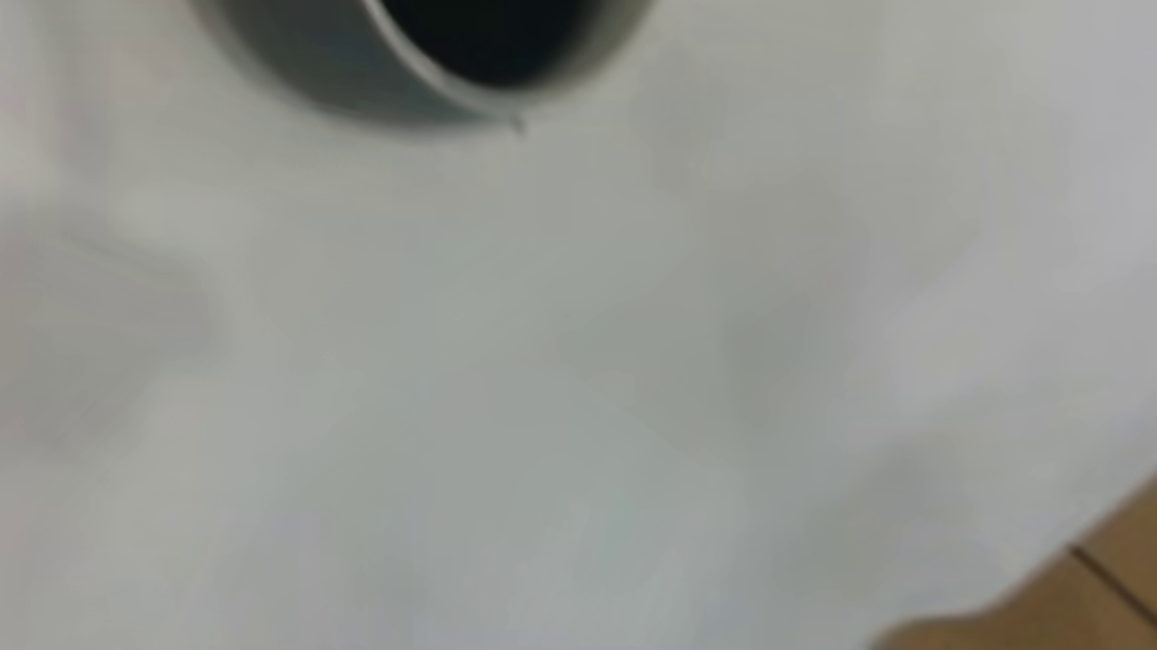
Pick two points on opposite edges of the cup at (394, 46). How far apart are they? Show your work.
Physical size ≈ 10.6 cm
Opposite edges: (220, 46), (623, 46)
Apparent size = 623 - 220 = 403 px
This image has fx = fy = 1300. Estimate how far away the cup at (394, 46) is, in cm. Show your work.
Depth = focal length × physical size / apparent size = 1300 × 10.6 / 403 = 34.2 cm
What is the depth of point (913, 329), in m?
0.49
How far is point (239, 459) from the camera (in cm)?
37.6
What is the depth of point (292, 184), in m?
0.36
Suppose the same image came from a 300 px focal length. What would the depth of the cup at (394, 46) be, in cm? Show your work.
Depth = focal length × physical size / apparent size = 300 × 10.6 / 403 = 7.9 cm
